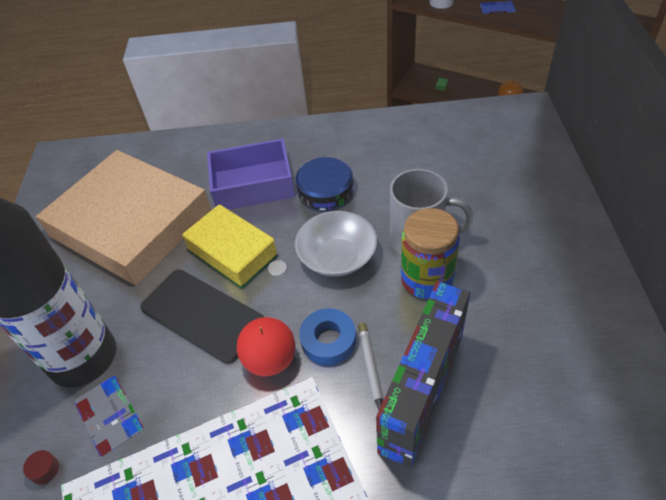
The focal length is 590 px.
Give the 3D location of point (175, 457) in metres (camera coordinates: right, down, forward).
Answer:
(-0.175, 0.229, 0.656)

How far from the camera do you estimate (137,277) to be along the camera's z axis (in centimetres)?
80.7

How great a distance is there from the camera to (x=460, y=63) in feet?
8.035

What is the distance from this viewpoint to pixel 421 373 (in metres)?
0.592

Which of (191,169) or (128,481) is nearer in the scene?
(128,481)

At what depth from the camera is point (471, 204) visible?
0.862m

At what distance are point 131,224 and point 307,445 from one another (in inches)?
15.51

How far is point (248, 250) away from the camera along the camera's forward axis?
30.99 inches

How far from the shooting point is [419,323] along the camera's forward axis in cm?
62.9

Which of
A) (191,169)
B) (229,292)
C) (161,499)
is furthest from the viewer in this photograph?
(191,169)

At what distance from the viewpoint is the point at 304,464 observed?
64.1cm

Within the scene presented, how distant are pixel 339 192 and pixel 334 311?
19.4cm

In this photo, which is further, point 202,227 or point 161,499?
point 202,227

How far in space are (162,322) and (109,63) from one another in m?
2.229

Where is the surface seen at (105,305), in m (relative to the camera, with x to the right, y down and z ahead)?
(-0.305, 0.074, 0.795)

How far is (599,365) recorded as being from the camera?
2.261 ft

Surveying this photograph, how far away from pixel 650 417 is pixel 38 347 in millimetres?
672

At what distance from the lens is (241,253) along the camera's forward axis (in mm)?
784

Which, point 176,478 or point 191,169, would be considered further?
point 191,169

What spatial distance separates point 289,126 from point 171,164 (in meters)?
0.205

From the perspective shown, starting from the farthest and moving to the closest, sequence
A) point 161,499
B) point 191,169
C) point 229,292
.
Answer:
1. point 191,169
2. point 229,292
3. point 161,499

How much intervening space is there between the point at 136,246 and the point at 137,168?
0.156 m

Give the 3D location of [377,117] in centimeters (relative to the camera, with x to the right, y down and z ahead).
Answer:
(7.5, -22.3, 100.2)
